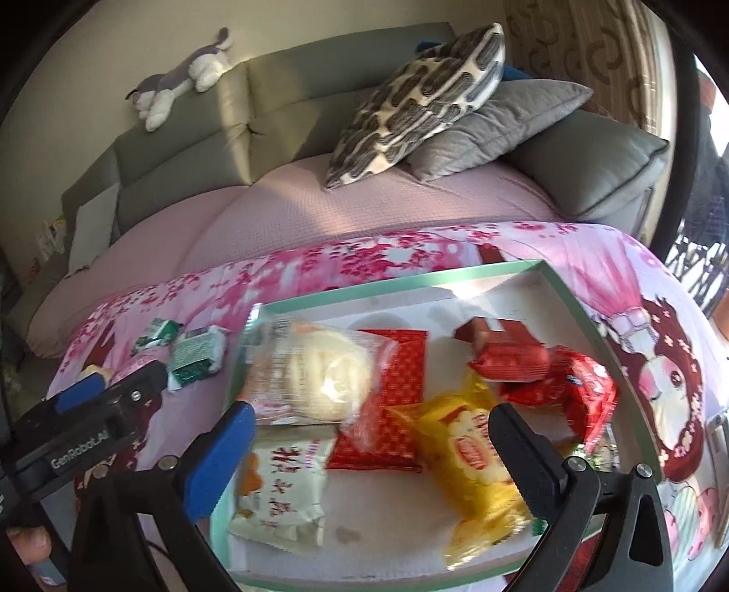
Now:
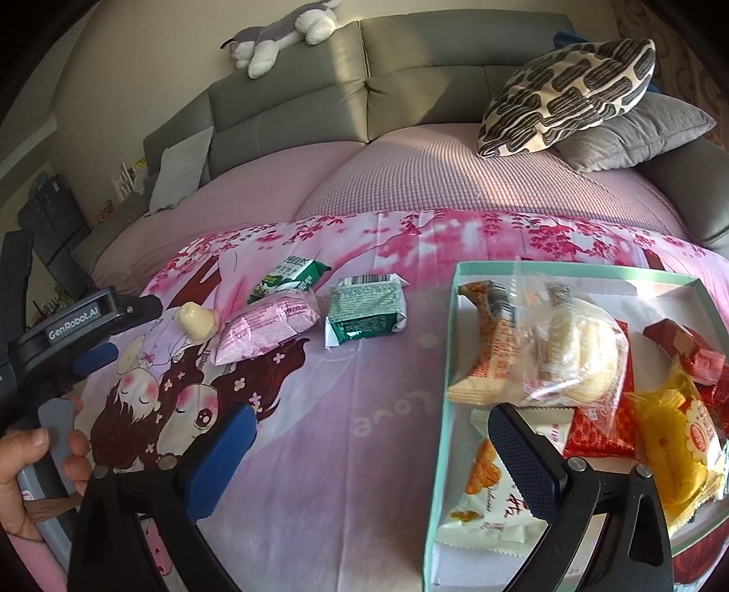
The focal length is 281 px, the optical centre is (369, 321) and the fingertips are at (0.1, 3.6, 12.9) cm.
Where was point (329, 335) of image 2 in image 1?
[172, 381]
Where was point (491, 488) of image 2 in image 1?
[257, 492]
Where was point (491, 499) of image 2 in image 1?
[258, 500]
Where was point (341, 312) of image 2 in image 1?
[174, 363]
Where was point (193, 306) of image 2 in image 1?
[94, 368]
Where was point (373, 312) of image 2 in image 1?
[192, 360]
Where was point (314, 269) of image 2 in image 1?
[171, 327]
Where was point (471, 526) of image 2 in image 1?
[253, 522]
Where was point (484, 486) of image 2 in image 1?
[251, 489]
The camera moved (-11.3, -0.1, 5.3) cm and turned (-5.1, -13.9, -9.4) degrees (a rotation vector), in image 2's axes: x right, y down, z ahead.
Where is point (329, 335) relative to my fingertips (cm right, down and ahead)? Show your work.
In image 1: (172, 381)
Lens distortion: too large to triangulate
Depth by eye ≈ 21.9 cm
Right of the camera = (x - centre x) × depth / focal length = (329 - 369) × 21.9 / 281 = -3.1 cm
Down from the camera = (y - centre y) × depth / focal length = (335 - 321) × 21.9 / 281 = 1.1 cm
Offset = (right, down, depth) - fingertips = (-3.1, 1.1, 21.9) - (0.1, 3.6, 12.9) = (-3.2, -2.5, 9.0) cm
Is that point where the fingertips would close? no
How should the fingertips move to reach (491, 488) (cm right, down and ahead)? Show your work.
In image 1: (257, 492)
Lens distortion: too large to triangulate
Depth by eye ≈ 11.7 cm
Right of the camera ≈ 6.4 cm
Down from the camera ≈ 8.7 cm
Offset = (right, down, depth) - fingertips = (6.4, 8.7, 11.7) - (0.1, 3.6, 12.9) = (6.3, 5.1, -1.2) cm
Is that point where the fingertips would close? no
